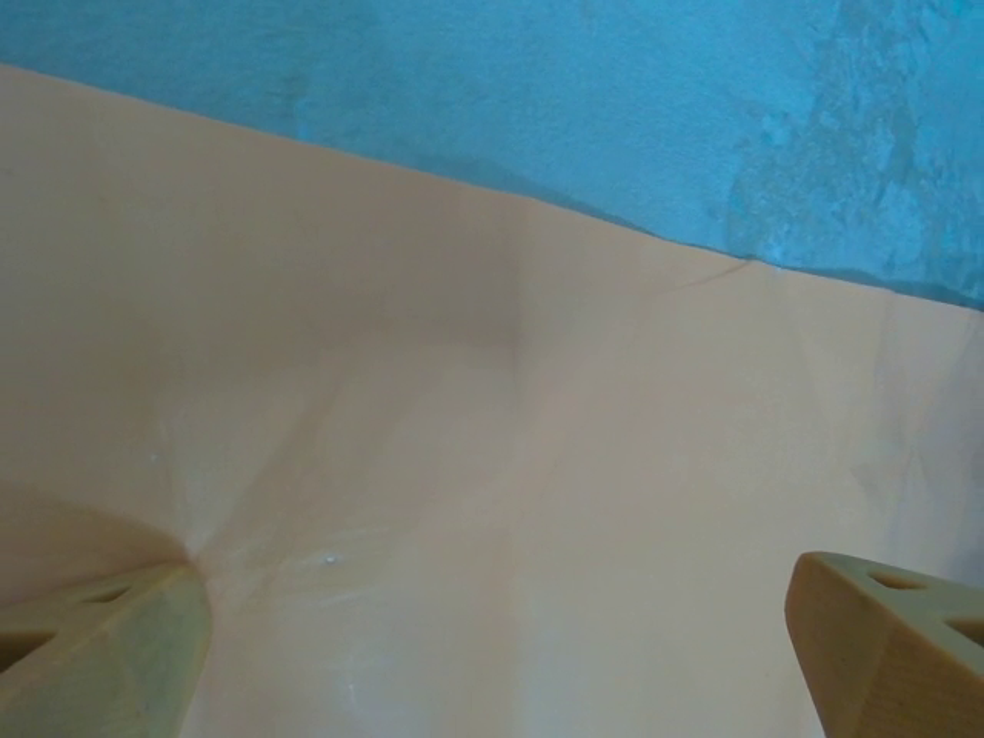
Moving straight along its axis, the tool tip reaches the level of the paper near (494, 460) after 38mm.
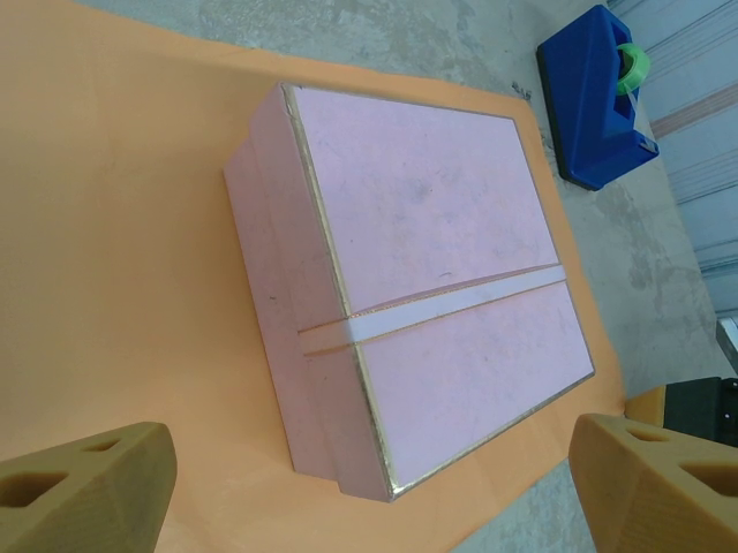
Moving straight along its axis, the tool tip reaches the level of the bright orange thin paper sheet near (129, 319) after 79mm.
